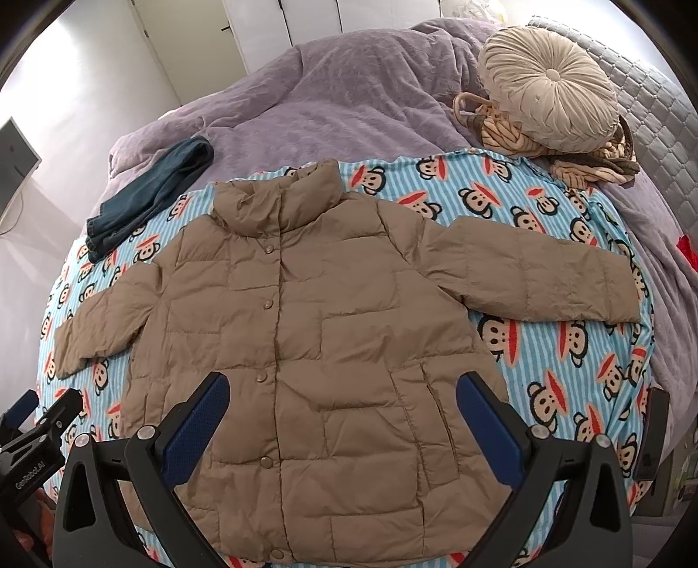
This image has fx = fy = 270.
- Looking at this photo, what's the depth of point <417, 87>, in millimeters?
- About 544 millimeters from the camera.
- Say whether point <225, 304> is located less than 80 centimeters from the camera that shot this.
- Yes.
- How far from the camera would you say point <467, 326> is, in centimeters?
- The camera is 30.6 centimeters from point <467, 326>.
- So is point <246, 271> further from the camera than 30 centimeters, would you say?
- Yes.
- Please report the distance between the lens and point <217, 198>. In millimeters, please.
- It's about 422 millimeters away.
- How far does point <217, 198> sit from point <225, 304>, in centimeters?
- roughly 20.5 centimeters
